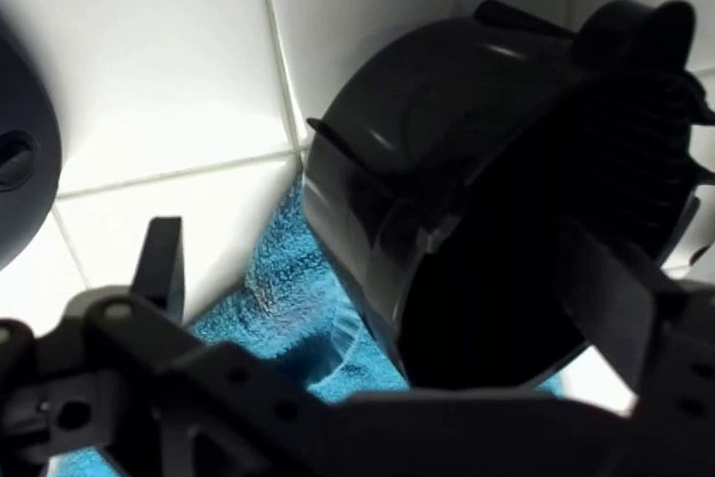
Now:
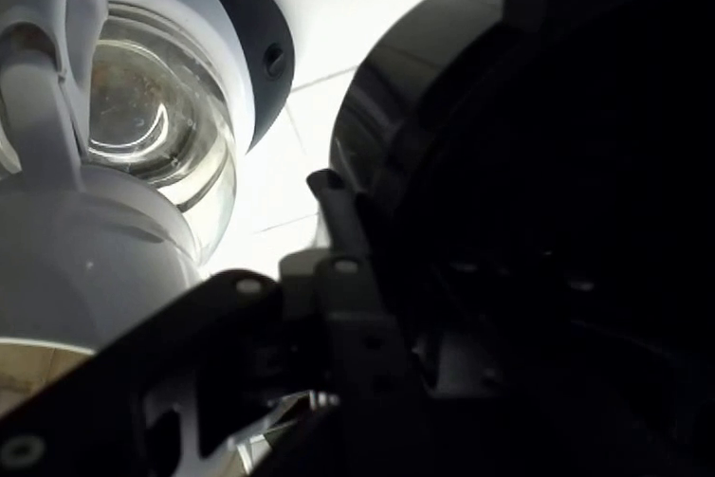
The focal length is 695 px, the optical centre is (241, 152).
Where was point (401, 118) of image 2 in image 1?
moved
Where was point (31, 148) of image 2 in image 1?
out of view
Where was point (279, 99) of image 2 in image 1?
[25, 215]
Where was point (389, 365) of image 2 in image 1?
on the gripper
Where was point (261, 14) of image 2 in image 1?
out of view
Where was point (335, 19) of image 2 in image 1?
[136, 98]
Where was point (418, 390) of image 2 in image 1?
on the gripper
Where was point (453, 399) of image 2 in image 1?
on the gripper
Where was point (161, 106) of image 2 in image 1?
out of view
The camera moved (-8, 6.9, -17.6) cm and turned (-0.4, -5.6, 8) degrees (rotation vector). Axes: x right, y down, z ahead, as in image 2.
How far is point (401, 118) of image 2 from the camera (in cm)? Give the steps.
In image 1: it moved, so can't triangulate
Estimated depth: about 15.0 cm
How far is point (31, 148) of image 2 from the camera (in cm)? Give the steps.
In image 1: out of view, so can't triangulate
Estimated depth: about 27.4 cm
